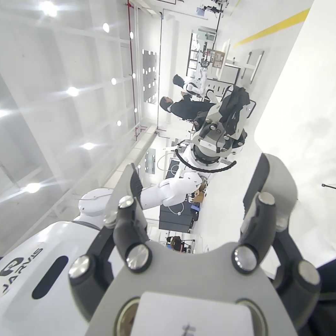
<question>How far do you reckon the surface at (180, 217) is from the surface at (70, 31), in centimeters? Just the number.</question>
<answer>601.2</answer>
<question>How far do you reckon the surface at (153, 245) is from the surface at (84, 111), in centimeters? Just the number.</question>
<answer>553.7</answer>
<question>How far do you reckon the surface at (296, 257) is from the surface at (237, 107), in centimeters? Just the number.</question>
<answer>14.4</answer>
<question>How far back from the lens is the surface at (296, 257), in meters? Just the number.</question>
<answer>0.059</answer>
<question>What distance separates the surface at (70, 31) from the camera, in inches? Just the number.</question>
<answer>151.9</answer>
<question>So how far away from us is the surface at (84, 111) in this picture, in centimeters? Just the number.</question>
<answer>471.4</answer>
